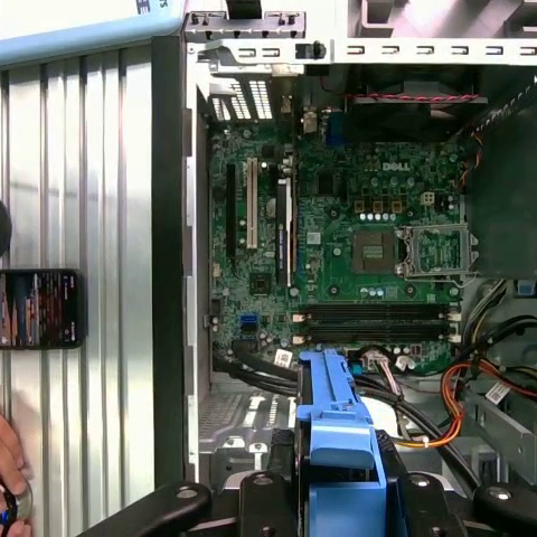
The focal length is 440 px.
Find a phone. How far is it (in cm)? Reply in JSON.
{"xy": [7, 310], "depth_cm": 43.5}
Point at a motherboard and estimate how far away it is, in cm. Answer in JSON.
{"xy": [342, 243], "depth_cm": 43.3}
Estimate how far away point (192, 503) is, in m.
0.10
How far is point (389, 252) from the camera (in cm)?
43.2
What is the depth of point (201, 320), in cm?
40.0
